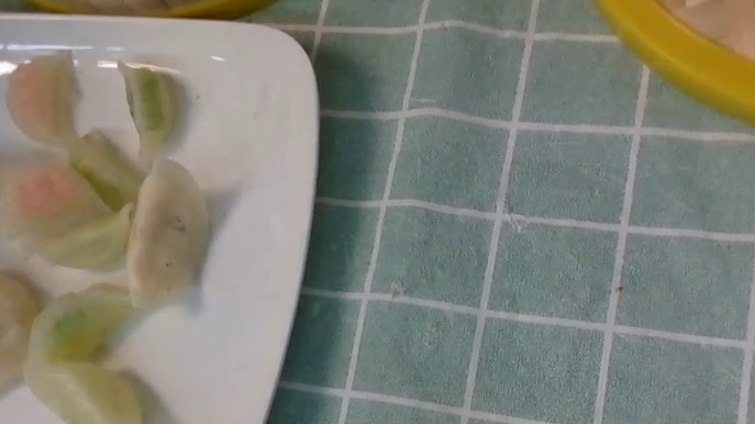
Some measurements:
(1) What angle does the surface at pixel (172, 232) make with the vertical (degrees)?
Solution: 43
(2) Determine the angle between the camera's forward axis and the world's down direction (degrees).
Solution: 26
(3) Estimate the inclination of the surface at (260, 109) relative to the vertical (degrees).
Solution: 63
